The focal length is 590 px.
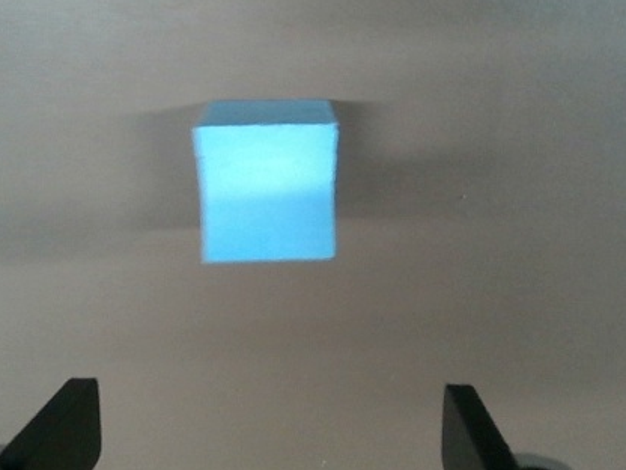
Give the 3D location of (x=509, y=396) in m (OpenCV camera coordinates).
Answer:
(0.119, 0.097, 0.359)

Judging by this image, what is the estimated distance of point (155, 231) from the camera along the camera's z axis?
0.305m

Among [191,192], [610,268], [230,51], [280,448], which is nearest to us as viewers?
[230,51]

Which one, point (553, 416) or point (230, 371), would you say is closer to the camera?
point (230, 371)

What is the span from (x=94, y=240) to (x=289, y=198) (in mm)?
124

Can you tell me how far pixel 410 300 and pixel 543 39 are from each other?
152 mm

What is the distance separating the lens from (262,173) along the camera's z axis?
0.237 m

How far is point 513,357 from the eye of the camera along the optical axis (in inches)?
13.71

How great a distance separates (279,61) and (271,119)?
0.051 meters

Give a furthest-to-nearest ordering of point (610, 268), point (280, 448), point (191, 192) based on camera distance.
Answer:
point (280, 448), point (610, 268), point (191, 192)

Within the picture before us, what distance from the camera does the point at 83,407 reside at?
143mm

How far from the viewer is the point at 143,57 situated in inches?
10.62

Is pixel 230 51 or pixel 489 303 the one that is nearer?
pixel 230 51

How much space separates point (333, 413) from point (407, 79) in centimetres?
20.1

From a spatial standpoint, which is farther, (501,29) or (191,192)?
(191,192)

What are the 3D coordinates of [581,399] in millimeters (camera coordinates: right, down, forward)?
(164, 100, 363)

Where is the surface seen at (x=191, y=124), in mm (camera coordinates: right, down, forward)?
(-60, -55, 284)

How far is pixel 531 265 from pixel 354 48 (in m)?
0.155

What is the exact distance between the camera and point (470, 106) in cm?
28.7

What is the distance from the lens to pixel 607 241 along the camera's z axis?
0.321 meters

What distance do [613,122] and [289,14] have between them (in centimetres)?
17.3

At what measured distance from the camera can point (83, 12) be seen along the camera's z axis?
0.260 metres

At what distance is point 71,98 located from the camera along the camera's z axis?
0.905ft
